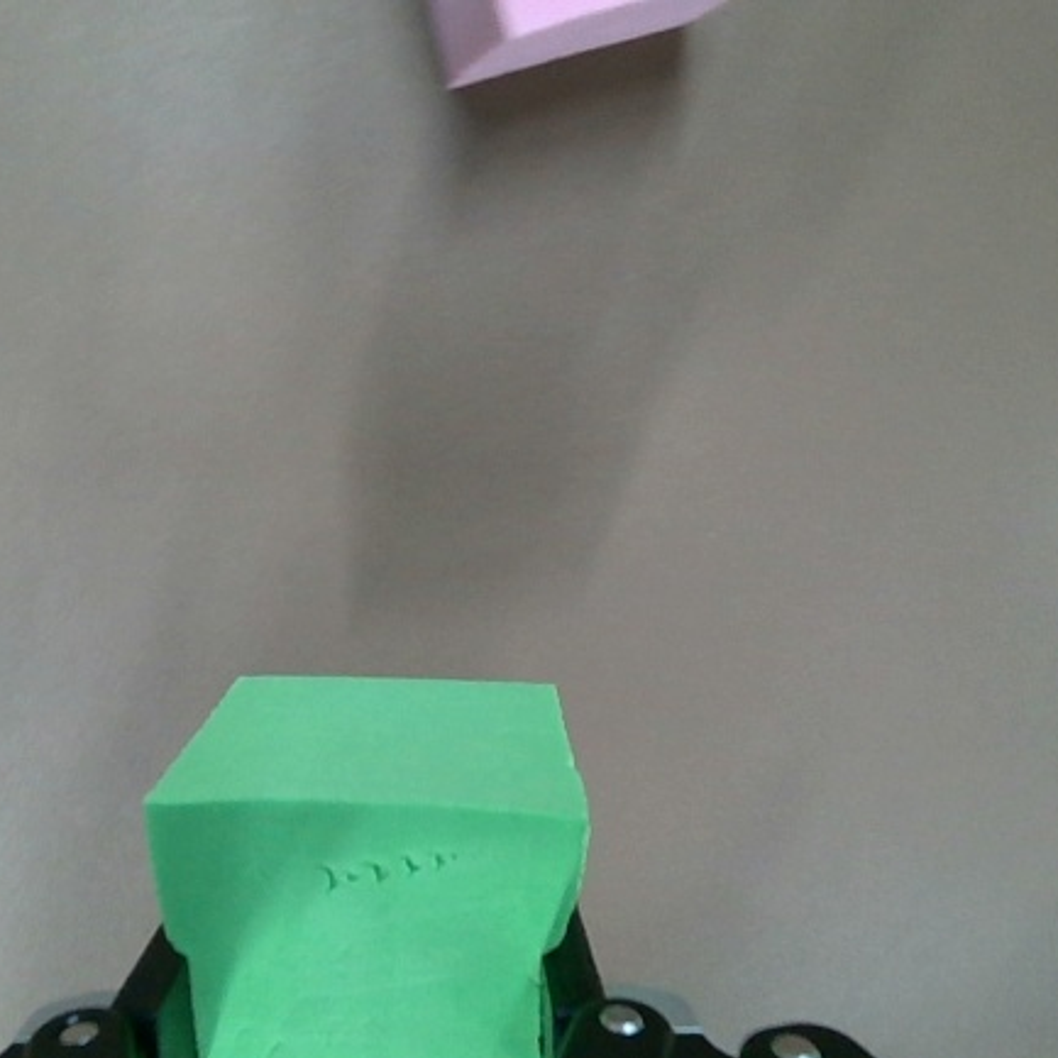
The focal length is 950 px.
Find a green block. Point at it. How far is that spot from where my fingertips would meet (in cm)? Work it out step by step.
Where the fingertips would meet: pixel (373, 934), depth ≈ 16.4 cm
Green block: pixel (367, 844), depth ≈ 13.1 cm
Ahead = object depth - fingertip depth = 13.1 - 16.4 = -3.3 cm
Right of the fingertips ≈ 0.1 cm
Down from the fingertips ≈ -2.5 cm
Distance = sqrt(ahead^2 + right^2 + down^2) = sqrt((-3.3)^2 + 0.1^2 + (-2.5)^2) = 4.1 cm
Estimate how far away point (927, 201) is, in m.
0.247
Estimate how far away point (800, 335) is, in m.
0.254
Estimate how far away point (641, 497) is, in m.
0.264
